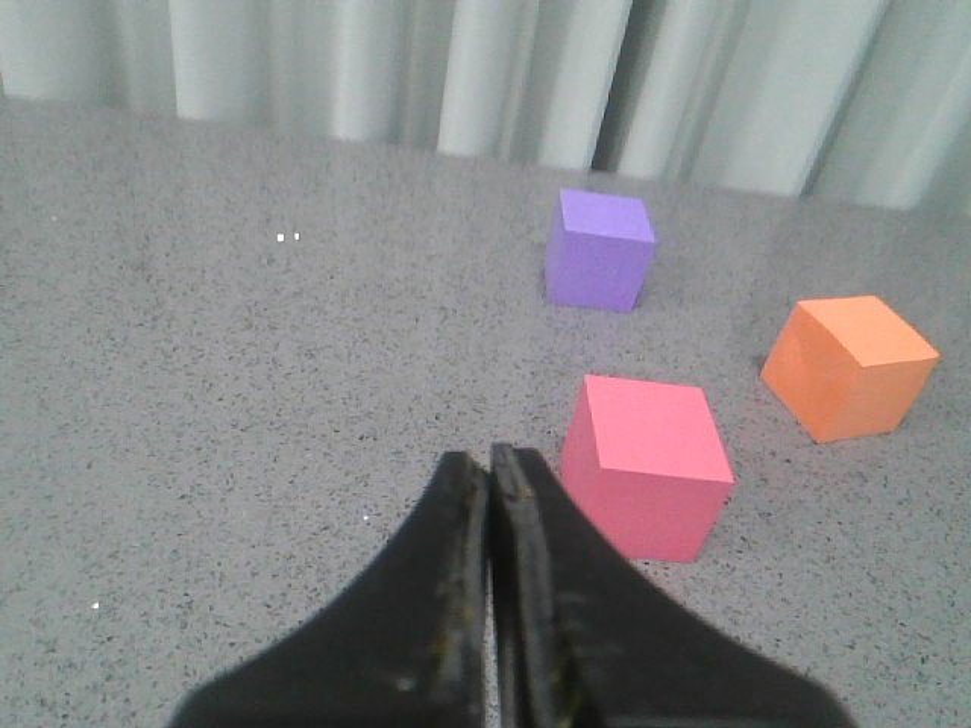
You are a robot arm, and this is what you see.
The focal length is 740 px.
Does the pinkish-red cube at pixel (645, 469) have to move left or right to be centred horizontally in the picture? left
When the pinkish-red cube at pixel (645, 469) is moved to the orange cube at pixel (847, 364), does it go right or left in the photo? right
Moving the orange cube at pixel (847, 364) horizontally to reach the purple cube at pixel (601, 235): right or left? left
The orange cube at pixel (847, 364) wider than 7.7 inches? Answer yes or no. No
On the screen, to get to the purple cube at pixel (601, 235), which vertical direction does the orange cube at pixel (847, 364) need to take? up
If the purple cube at pixel (601, 235) stays put, does the pinkish-red cube at pixel (645, 469) need a nudge closer to the camera or farther from the camera to meet it? farther
